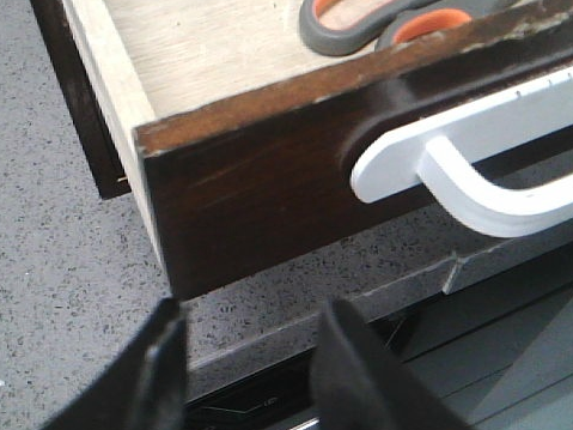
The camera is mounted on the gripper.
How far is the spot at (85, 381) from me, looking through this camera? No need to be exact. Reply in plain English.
The spot at (85, 381) has a depth from the camera of 28 centimetres.
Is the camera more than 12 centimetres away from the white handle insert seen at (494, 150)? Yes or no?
yes
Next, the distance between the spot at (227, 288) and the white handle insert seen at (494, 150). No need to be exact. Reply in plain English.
The white handle insert seen at (494, 150) lies at a distance from the spot at (227, 288) of about 18 centimetres.
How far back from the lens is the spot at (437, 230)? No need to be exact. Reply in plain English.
The camera is separated from the spot at (437, 230) by 34 centimetres.
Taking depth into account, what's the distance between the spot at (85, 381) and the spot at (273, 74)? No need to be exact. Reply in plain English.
The Euclidean distance from the spot at (85, 381) to the spot at (273, 74) measures 17 centimetres.
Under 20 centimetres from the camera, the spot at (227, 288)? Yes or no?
no
